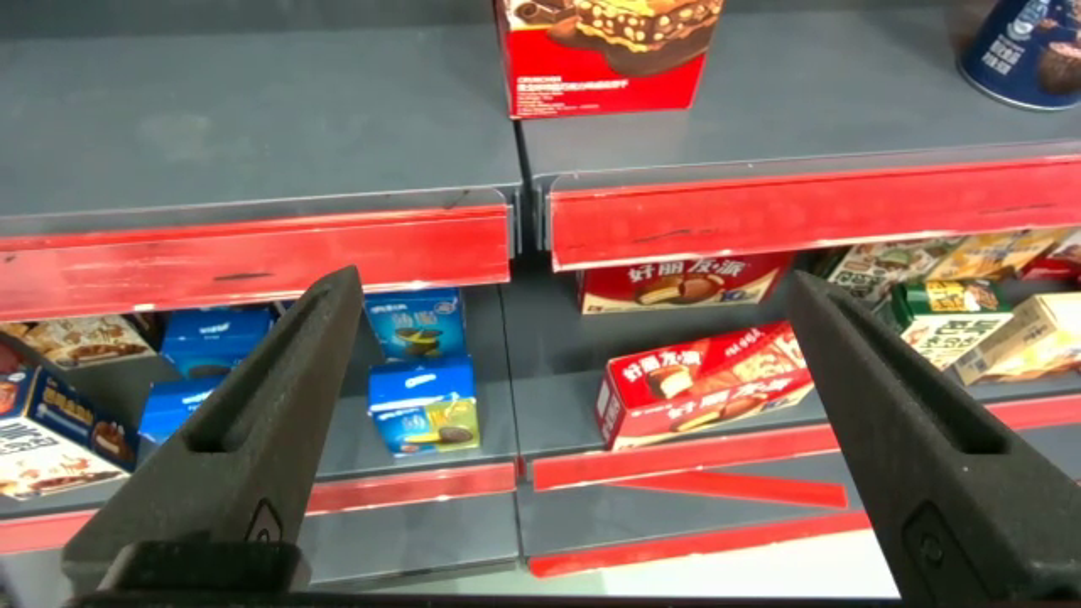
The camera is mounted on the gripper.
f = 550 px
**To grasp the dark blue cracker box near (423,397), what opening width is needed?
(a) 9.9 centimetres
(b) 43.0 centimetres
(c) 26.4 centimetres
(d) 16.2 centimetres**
a

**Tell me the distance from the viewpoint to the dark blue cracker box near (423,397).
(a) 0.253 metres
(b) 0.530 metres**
b

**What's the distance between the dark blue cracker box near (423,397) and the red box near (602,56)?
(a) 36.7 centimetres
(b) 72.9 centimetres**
a

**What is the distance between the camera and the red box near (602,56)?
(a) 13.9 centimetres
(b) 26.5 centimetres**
b

